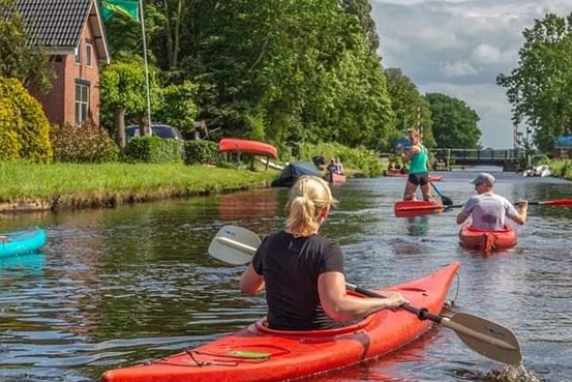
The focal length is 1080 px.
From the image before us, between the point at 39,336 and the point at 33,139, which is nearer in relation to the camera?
the point at 39,336

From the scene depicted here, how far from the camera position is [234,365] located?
6614 millimetres

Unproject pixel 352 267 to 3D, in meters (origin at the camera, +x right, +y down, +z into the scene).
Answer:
(0.84, 0.98, 13.83)

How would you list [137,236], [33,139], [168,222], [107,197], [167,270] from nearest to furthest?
[167,270], [137,236], [168,222], [107,197], [33,139]

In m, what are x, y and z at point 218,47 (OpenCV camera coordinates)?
(-3.43, -7.34, 55.35)

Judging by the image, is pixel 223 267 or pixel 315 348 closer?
pixel 315 348

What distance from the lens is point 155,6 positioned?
5515cm

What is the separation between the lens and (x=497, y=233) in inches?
611

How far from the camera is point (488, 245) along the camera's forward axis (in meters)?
15.3

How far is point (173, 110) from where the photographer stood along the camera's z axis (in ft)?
166

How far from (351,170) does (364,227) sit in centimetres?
4664

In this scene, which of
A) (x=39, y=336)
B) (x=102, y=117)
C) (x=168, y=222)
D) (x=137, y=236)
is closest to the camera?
(x=39, y=336)

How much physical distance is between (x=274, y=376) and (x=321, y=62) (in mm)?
54297

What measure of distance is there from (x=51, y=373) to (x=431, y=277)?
3.86m

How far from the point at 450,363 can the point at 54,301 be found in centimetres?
459

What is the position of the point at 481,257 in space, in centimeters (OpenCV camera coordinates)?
(271, 92, 1498)

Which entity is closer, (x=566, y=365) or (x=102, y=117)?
(x=566, y=365)

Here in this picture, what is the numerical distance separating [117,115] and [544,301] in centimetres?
3660

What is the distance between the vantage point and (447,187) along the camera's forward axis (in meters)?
45.7

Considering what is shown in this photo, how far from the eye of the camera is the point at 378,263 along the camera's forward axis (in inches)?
563

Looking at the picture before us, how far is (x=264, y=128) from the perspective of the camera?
57943 millimetres

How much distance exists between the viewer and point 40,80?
39.4 meters

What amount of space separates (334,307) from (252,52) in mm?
48249
